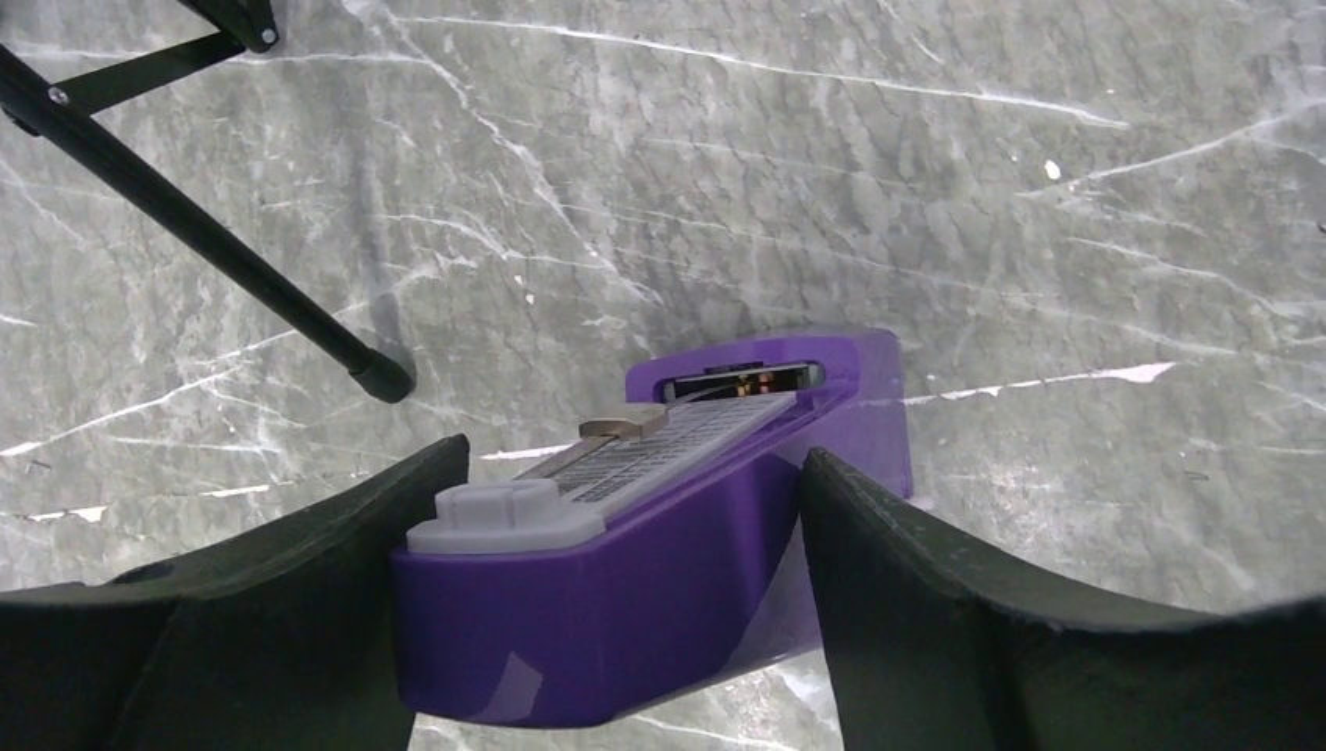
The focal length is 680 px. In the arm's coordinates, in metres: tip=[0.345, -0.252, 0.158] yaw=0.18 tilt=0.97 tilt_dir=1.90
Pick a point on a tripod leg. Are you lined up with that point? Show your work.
Tripod leg: pixel (39, 105)
Spot straight below the gripper: (633, 458)
Error right in the image ≈ -0.175 m
Error up in the image ≈ 0.096 m
Image right, in the arm's axes = (cos(yaw), sin(yaw)) = (cos(0.18), sin(0.18)) = (0.984, 0.179)
Image up, in the arm's axes = (-sin(yaw), cos(yaw)) = (-0.179, 0.984)
Move = error right * image right + error up * image up = -0.175 * (0.984, 0.179) + 0.096 * (-0.179, 0.984) = (-0.189, 0.063) m
Target = tip + move = (0.345, -0.252) + (-0.189, 0.063) = (0.156, -0.189) m
Distance to move = sqrt((-0.189)^2 + 0.063^2) = 0.199 m
Lined up (within 0.02 m)? 0.199 >= 0.02, so no
